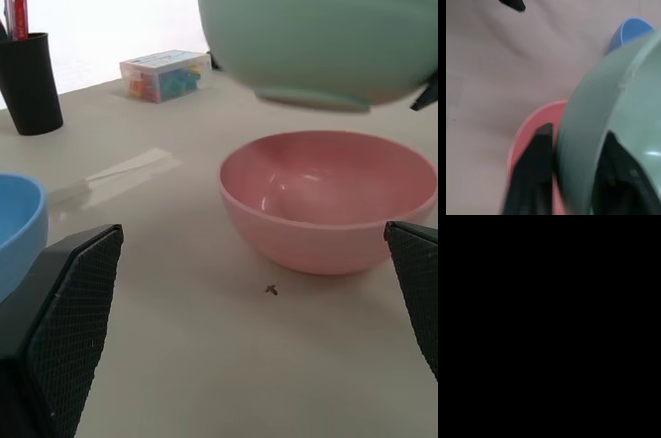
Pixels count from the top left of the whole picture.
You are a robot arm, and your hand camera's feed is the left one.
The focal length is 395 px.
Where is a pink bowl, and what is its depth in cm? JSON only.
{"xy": [329, 201], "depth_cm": 30.2}
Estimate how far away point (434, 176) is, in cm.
21.8
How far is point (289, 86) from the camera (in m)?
0.195
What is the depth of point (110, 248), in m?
0.095
